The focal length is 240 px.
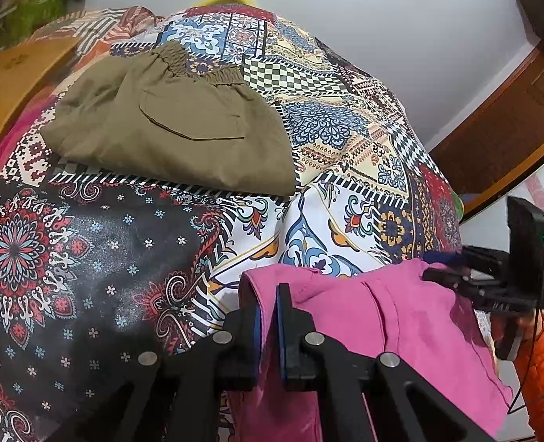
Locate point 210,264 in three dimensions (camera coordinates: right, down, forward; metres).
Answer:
(-0.045, 0.032, 0.172)

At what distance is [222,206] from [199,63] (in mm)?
312

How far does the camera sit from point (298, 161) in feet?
0.897

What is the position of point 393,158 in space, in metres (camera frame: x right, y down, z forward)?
(0.165, -0.086, 0.293)

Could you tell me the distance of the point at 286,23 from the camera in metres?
0.504

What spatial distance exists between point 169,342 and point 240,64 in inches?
18.12

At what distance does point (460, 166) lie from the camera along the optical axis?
1.599m

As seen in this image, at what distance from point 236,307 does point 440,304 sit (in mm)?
181

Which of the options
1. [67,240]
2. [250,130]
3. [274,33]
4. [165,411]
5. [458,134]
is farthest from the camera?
[458,134]

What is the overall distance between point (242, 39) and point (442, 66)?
178.3 centimetres

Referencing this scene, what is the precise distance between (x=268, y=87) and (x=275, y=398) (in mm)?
451

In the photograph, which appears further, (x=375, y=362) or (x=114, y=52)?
(x=114, y=52)

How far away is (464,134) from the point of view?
156.3 centimetres

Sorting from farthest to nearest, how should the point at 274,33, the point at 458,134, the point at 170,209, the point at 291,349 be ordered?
the point at 458,134 > the point at 274,33 > the point at 170,209 > the point at 291,349

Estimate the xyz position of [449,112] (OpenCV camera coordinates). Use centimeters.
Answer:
(163.9, -102.3, 162.3)

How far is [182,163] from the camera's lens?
19.1 cm

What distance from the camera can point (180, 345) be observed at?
13.1cm

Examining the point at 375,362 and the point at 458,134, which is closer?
the point at 375,362

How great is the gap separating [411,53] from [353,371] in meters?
1.918

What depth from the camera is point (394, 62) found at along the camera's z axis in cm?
127.0

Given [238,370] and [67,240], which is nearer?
[238,370]

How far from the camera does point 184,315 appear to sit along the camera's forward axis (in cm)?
14.5

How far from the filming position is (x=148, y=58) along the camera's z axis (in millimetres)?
210
